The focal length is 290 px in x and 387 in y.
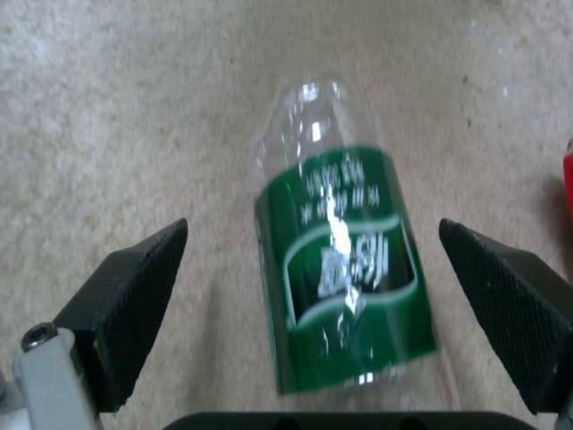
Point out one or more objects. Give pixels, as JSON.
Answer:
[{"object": "clear green-labelled bottle", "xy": [342, 263]}]

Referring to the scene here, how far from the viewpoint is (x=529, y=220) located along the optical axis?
0.167 m

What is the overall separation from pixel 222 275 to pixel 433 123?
0.472ft

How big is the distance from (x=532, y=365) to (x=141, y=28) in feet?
0.749

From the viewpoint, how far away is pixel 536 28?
0.204 metres

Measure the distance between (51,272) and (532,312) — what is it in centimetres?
19.4

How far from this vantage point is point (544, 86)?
189mm

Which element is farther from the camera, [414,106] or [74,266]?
[414,106]

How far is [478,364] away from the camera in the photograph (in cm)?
14.3

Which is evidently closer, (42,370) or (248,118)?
(42,370)

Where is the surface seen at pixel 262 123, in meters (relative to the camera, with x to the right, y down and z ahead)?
(-0.014, -0.041, 0.176)

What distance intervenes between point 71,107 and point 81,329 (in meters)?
0.143

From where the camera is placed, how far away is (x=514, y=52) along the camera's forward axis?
0.196 m

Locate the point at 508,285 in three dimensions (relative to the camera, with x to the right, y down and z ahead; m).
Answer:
(0.067, 0.016, 0.086)

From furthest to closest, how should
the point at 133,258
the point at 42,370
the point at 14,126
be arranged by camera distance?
the point at 14,126, the point at 133,258, the point at 42,370

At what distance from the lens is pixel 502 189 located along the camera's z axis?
171 millimetres

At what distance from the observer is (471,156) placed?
0.176 meters

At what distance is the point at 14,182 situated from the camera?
0.154m
